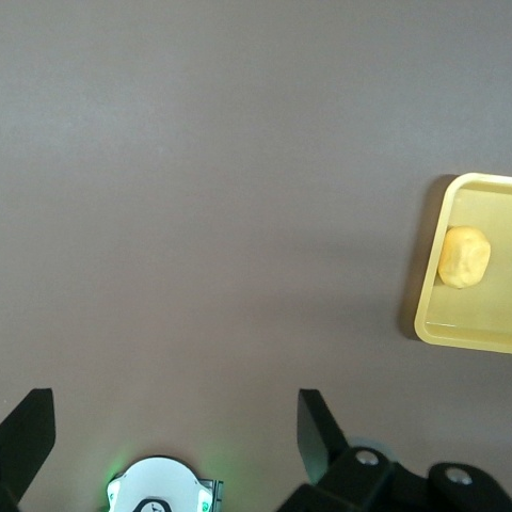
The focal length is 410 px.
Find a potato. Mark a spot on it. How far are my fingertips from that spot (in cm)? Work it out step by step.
Where the fingertips would meet: at (176, 416), depth ≈ 16.4 cm
Potato: at (466, 253), depth ≈ 58.1 cm
Ahead = object depth - fingertip depth = 58.1 - 16.4 = 41.7 cm
Right of the fingertips ≈ 38.4 cm
Down from the fingertips ≈ -7.2 cm
Straight-line distance = √(ahead² + right² + down²) = √(41.7² + 38.4² + (-7.2)²) = 57.1 cm
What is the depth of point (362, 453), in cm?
10.7
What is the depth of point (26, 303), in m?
0.676
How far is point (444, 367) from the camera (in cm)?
65.3
